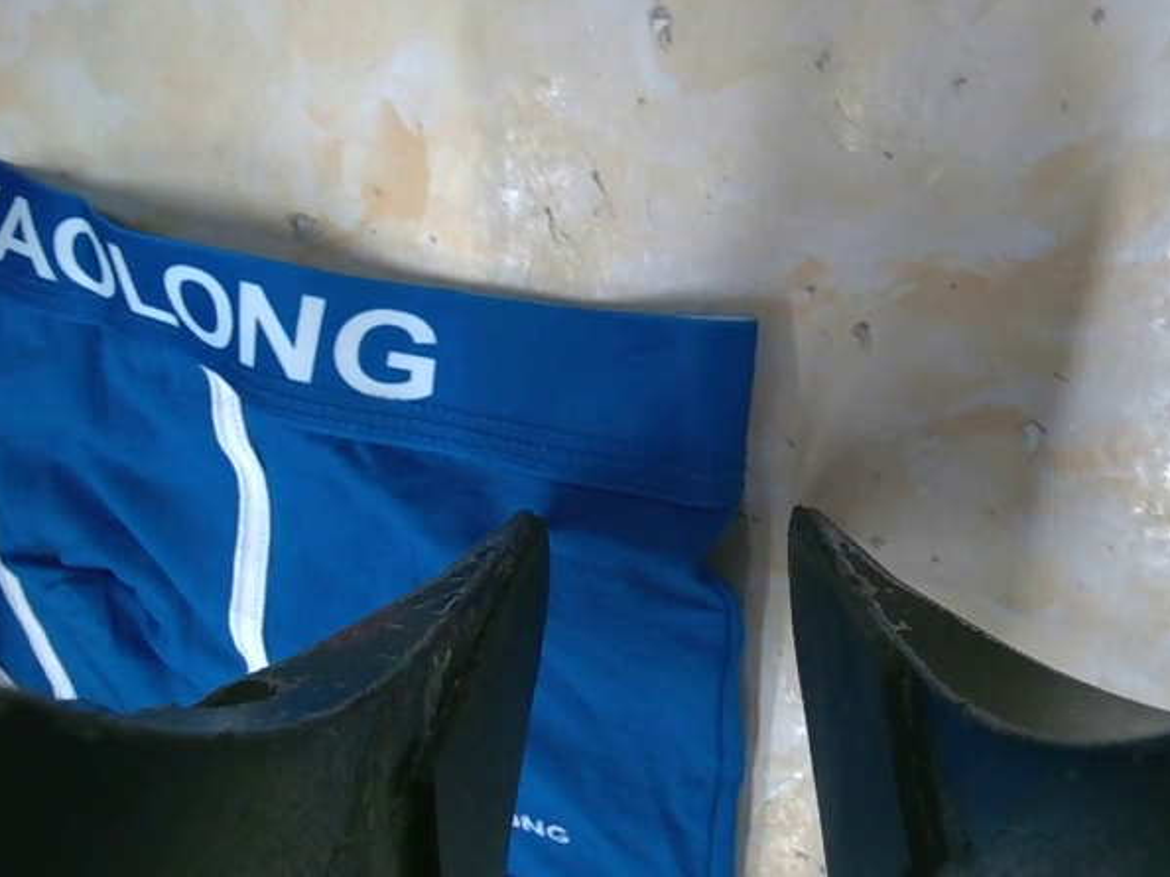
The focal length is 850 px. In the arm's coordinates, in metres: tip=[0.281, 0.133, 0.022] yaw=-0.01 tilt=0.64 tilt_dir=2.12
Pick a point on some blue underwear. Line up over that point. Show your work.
Blue underwear: at (195, 438)
Spot straight below the gripper: (679, 516)
Error right in the picture ≈ -0.118 m
Error up in the picture ≈ -0.001 m
Picture right, in the arm's axes = (cos(yaw), sin(yaw)) = (cos(-0.01), sin(-0.01)) = (1.000, -0.010)
Picture up, in the arm's axes = (-sin(yaw), cos(yaw)) = (0.010, 1.000)
Move = error right × picture right + error up × picture up = -0.118 × (1.000, -0.010) + (-0.001) × (0.010, 1.000) = (-0.118, 0.000) m
New position = tip + move = (0.281, 0.133) + (-0.118, 0.000) = (0.163, 0.133) m
Length of the move = √((-0.118)² + 0.000²) = 0.118 m
Lined up before the move (within 0.02 m)? 0.118 ≥ 0.02, so no
